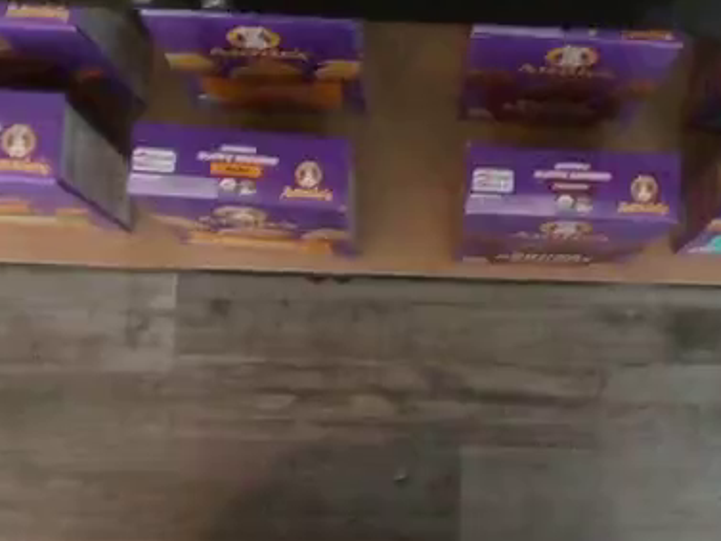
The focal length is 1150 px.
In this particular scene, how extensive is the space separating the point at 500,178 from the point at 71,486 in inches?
19.16

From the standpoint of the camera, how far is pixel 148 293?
1.02 meters

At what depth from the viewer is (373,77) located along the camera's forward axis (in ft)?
3.14

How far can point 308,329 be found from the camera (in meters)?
1.01

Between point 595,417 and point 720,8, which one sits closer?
point 720,8

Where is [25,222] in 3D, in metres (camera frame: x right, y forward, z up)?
(-0.255, 0.915, 0.036)

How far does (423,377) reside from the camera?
99.7 cm

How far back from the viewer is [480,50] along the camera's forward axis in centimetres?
78.5

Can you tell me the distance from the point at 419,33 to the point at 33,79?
30.2cm

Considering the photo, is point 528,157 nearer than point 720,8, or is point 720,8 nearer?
point 720,8

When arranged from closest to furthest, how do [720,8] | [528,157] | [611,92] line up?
[720,8] → [528,157] → [611,92]

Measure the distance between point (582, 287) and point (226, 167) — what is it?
385mm

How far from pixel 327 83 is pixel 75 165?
0.20m

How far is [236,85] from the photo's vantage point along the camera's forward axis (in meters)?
0.89

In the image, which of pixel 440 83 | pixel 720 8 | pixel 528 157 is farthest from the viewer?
pixel 440 83

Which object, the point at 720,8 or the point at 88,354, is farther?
the point at 88,354

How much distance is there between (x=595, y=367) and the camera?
991 millimetres

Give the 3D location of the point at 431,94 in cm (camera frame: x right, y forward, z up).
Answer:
(5.8, 95.1, 14.4)

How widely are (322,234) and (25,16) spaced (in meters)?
0.24

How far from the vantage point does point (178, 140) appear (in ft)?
2.47

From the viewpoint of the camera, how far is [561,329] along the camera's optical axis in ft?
3.27

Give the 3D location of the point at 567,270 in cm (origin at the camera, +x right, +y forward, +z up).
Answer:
(16.9, 93.2, 0.0)

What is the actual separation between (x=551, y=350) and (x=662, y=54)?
316mm
